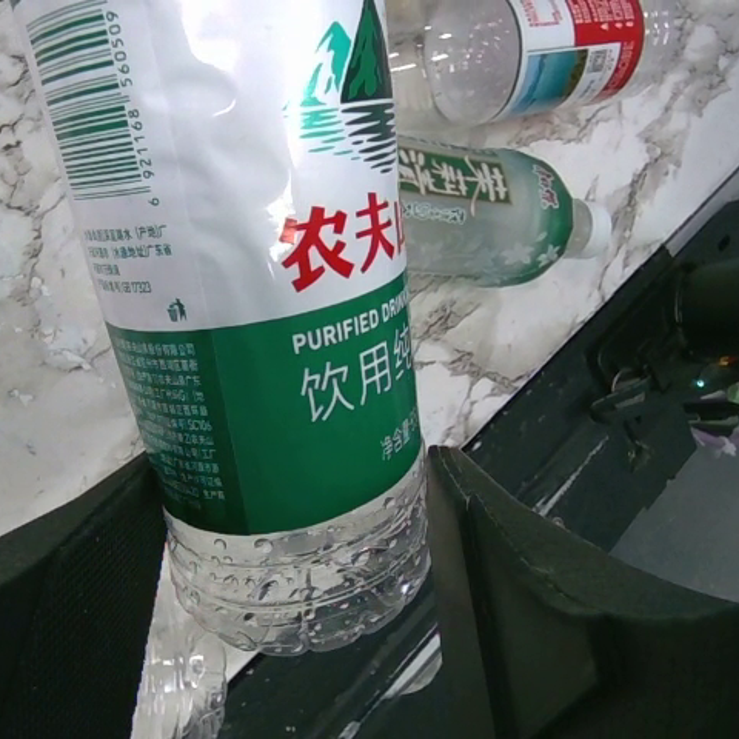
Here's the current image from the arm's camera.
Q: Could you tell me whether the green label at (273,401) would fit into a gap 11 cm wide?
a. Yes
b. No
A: a. Yes
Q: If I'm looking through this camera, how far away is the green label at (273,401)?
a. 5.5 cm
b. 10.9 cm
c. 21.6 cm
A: b. 10.9 cm
